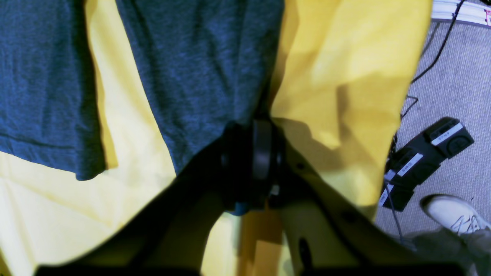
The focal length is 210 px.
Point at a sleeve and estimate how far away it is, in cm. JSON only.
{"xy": [199, 77], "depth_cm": 12.0}
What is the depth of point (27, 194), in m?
0.225
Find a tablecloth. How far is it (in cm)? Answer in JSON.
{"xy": [337, 77], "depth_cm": 9.6}
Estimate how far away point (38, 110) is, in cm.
17.1
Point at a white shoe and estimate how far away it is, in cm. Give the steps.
Position in the image: (453, 214)
Opposite edges: (450, 230), (465, 201)
Apparent size = sqrt((465 - 450)**2 + (230 - 201)**2) = 33 px
Physical size ~ 11.2 cm
Depth = focal length * physical size / apparent size = 210 * 11.2 / 33 = 71.3 cm
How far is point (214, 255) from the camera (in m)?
0.155
